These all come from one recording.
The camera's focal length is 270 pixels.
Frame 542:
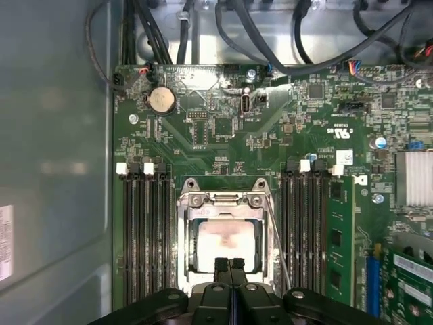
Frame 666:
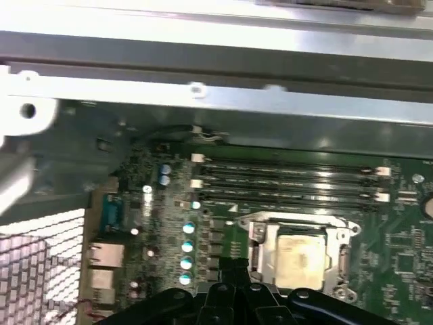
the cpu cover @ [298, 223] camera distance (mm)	221
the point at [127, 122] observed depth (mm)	160
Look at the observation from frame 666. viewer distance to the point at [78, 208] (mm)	180
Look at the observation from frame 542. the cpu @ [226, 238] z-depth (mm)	204
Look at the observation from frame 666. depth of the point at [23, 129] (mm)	81
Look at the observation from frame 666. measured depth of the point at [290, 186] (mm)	224
